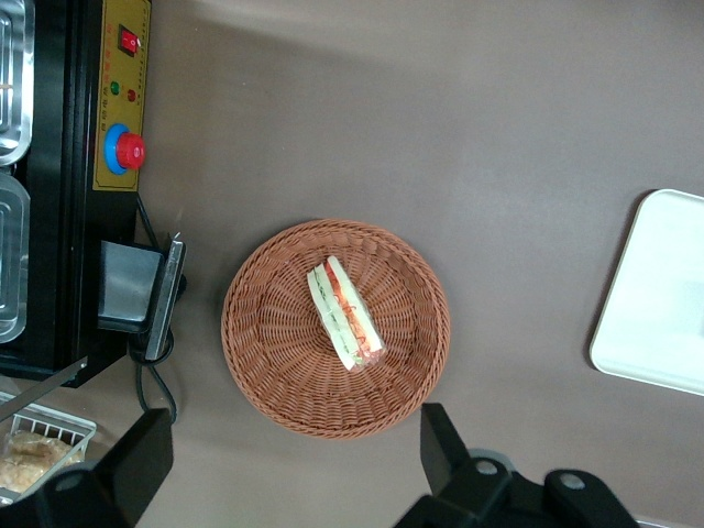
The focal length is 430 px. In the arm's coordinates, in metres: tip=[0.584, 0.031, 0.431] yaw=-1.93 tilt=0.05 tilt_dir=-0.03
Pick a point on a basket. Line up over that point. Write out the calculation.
Basket: at (265, 375)
Going straight down, the gripper lands at: (348, 276)
Gap right in the image ≈ -0.116 m
Gap up in the image ≈ -0.142 m
Image right, in the arm's axes = (cos(yaw), sin(yaw)) = (cos(-1.93), sin(-1.93)) = (-0.352, -0.936)
Image up, in the arm's axes = (-sin(yaw), cos(yaw)) = (0.936, -0.352)
Move = gap right × image right + gap up × image up = -0.116 × (-0.352, -0.936) + (-0.142) × (0.936, -0.352) = (-0.092, 0.159) m
Goal = tip + move = (0.584, 0.031) + (-0.092, 0.159) = (0.492, 0.190) m
Distance to move = √((-0.092)² + 0.159²) = 0.184 m
Lined up before moving (within 0.02 m)? 0.184 ≥ 0.02, so no
